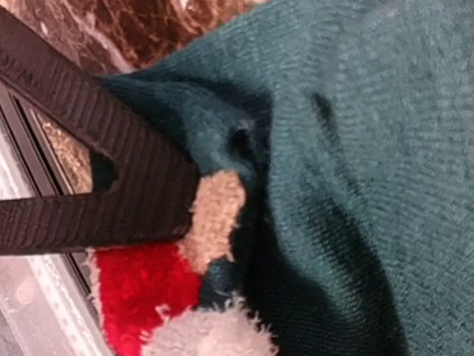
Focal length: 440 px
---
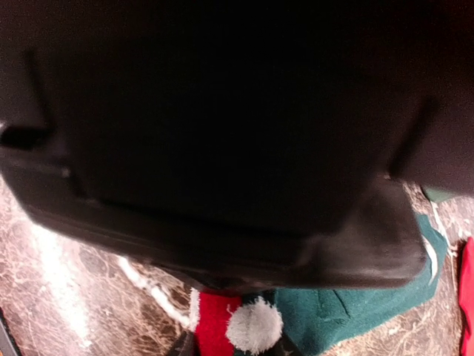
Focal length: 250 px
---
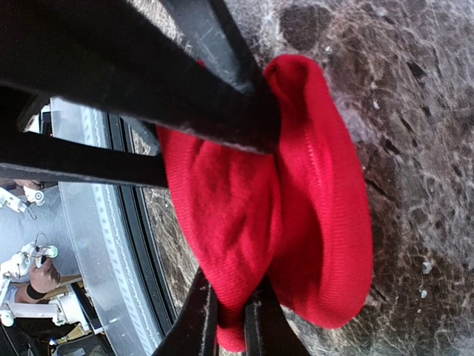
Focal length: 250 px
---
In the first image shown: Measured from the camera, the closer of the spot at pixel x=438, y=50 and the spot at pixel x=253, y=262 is the spot at pixel x=438, y=50.
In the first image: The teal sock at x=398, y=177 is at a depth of 5.0 cm.
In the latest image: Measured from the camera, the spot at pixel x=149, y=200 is 15.4 cm away.
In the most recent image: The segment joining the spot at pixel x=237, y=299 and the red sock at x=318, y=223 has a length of 2.9 cm.
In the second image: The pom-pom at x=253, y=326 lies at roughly 6.9 cm from the camera.
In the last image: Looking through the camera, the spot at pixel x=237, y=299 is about 6.0 cm away.
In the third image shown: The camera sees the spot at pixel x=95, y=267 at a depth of 33.5 cm.
